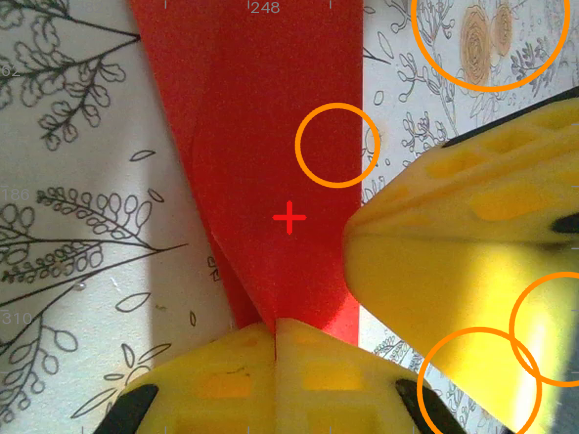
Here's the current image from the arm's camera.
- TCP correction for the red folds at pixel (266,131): 0cm to the left; 5cm up
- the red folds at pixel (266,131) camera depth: 9cm
